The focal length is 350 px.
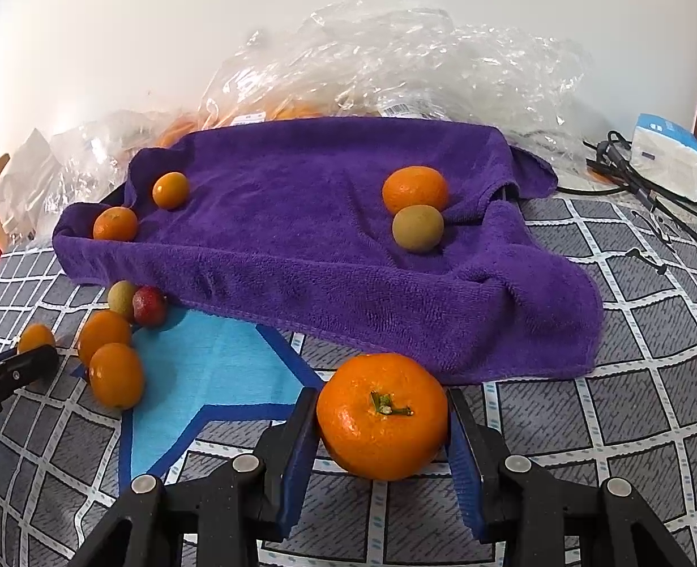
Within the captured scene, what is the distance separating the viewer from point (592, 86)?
326 millimetres

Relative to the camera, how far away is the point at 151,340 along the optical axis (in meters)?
0.17

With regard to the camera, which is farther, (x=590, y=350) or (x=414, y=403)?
(x=590, y=350)

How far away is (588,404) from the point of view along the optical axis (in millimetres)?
113

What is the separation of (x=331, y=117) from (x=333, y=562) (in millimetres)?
328

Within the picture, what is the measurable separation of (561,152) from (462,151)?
0.12 metres

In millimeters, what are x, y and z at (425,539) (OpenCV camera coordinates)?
(23, 84, 90)

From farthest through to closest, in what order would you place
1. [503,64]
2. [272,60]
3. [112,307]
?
[272,60] > [503,64] > [112,307]

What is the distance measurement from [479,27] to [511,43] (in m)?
0.04

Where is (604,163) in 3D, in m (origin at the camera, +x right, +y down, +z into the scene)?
(0.269, -0.136, 0.284)

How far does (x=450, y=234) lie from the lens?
19.4 centimetres

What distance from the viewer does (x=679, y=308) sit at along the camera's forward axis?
0.407 ft

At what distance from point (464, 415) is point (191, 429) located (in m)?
0.12

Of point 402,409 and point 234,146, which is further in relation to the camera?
point 234,146

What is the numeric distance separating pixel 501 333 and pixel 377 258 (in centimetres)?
8.3

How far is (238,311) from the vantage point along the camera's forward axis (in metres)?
0.17

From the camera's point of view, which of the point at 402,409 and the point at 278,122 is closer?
the point at 402,409

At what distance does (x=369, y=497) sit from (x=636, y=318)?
0.16 meters

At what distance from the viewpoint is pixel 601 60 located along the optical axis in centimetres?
29.7

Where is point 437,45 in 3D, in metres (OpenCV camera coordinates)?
(0.090, -0.264, 0.309)

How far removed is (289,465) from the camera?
0.241ft

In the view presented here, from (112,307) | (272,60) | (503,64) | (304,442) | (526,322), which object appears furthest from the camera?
(272,60)

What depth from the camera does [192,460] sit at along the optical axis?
0.12 meters
